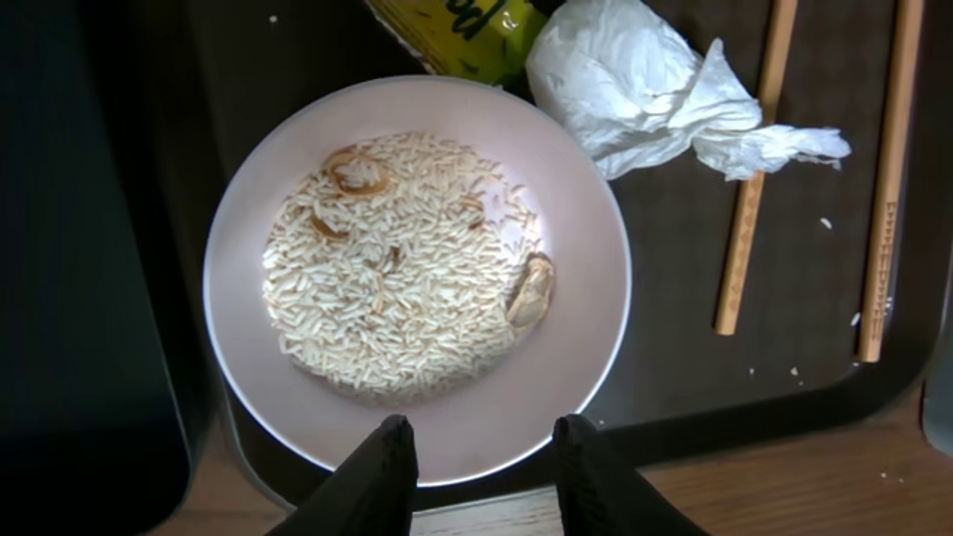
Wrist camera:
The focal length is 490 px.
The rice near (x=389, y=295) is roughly 84 millimetres across.
